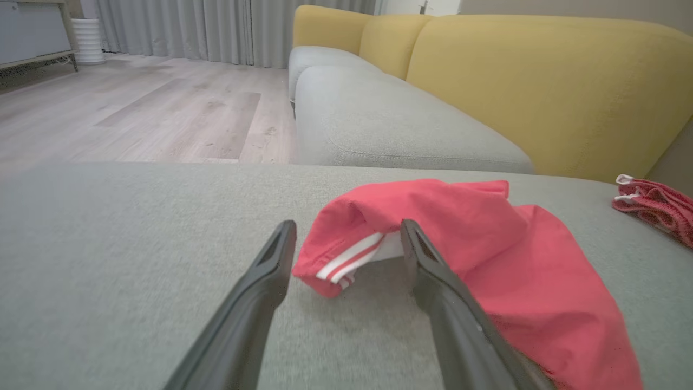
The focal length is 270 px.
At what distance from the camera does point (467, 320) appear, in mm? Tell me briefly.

Close to 64 millimeters.

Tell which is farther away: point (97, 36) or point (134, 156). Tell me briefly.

point (97, 36)

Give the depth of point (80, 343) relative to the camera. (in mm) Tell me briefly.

Estimated at 142 millimeters.

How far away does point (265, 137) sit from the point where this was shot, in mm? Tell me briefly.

Close to 1376 millimeters.

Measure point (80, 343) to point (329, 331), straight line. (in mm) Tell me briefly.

roughly 143 millimeters

